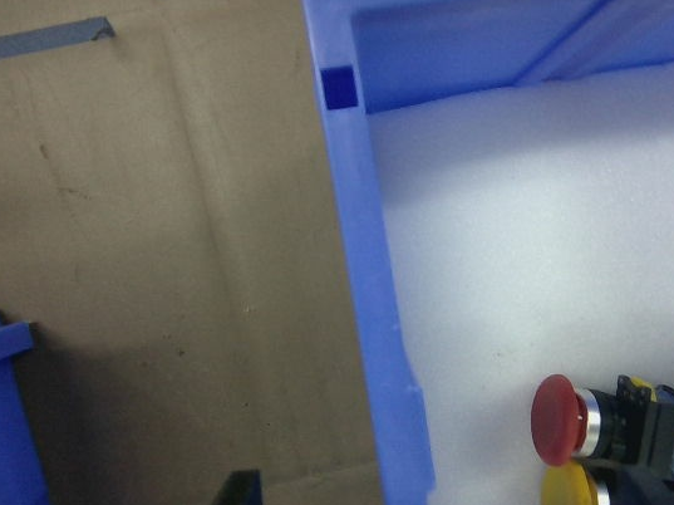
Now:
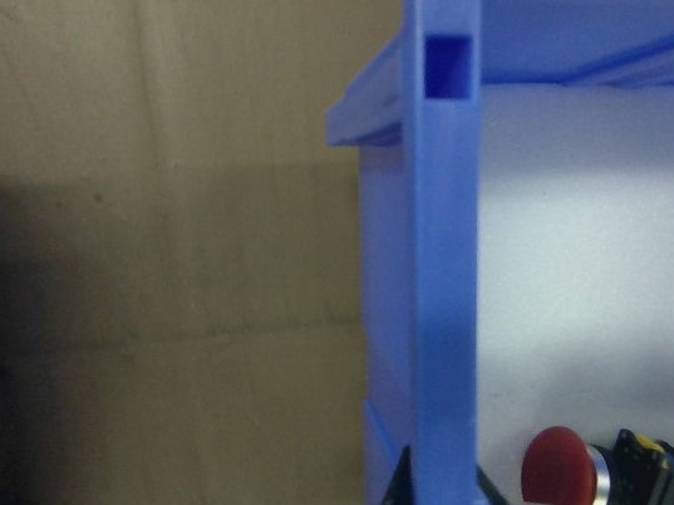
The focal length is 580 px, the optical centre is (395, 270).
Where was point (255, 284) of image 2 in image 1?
[341, 417]
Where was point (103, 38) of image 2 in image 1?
[170, 200]
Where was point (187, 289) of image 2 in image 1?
[274, 431]
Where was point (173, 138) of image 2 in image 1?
[245, 285]
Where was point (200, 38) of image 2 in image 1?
[260, 185]
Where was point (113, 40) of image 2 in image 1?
[179, 201]
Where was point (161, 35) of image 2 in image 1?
[223, 189]
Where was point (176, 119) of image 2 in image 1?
[246, 266]
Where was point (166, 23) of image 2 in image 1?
[226, 176]
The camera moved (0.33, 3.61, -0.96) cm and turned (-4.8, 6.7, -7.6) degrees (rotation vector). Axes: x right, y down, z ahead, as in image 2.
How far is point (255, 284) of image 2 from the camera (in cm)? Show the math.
In image 1: (341, 417)
Lens distortion: small
Without the rotation = (341, 417) rotated by (4.8, -6.7, 7.6) degrees = (257, 356)
Shift in y = 356 − 284 = 72 px
Pixels from centre = 356 − 270 = 86 px
Depth = (focal length × move down − pixels from centre × move ahead) ÷ shift = (580 × 3.61 − 86 × (-0.96)) ÷ 72 = (2093.8 − (-82.56)) ÷ 72 = 2176.36 ÷ 72 = 30.2 cm
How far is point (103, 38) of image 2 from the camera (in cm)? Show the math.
In image 1: (170, 200)
Lens distortion: small
Without the rotation = (170, 200) rotated by (4.8, -6.7, 7.6) degrees = (99, 109)
Shift in y = 109 − 38 = 71 px
Pixels from centre = 109 − 270 = -161 px
Depth = (focal length × move down − pixels from centre × move ahead) ÷ shift = (580 × 3.61 − (-161) × (-0.96)) ÷ 71 = (2093.8 − 154.56) ÷ 71 = 1939.24 ÷ 71 = 27.3 cm
